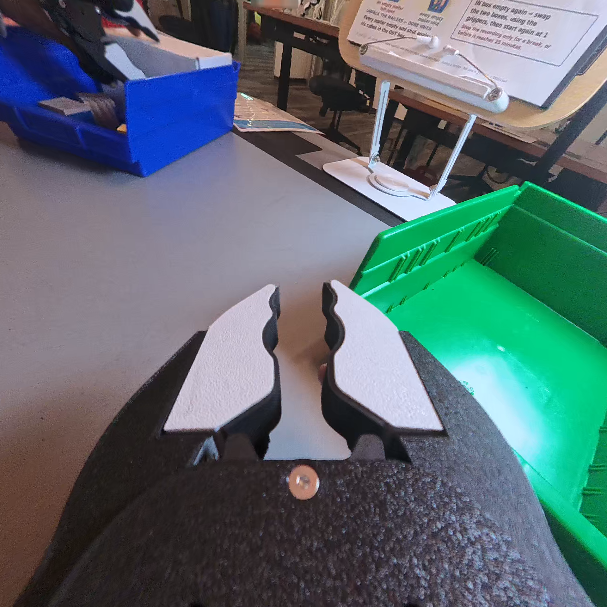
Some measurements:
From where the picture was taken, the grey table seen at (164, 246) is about 0.260 meters away.
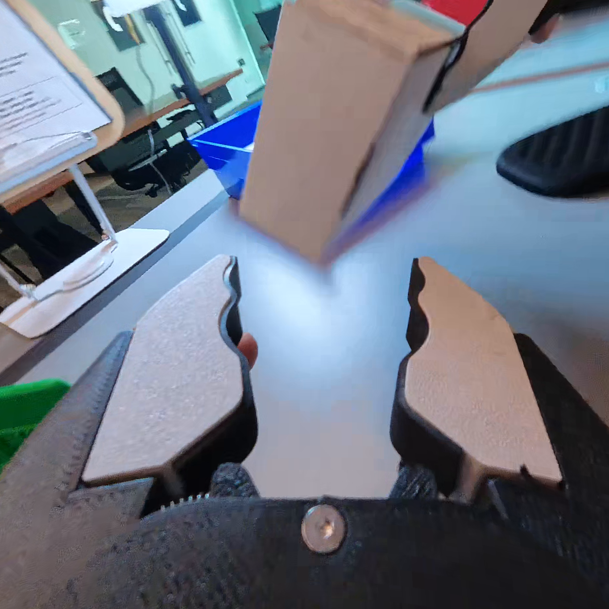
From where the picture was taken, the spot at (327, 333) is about 0.289 meters away.
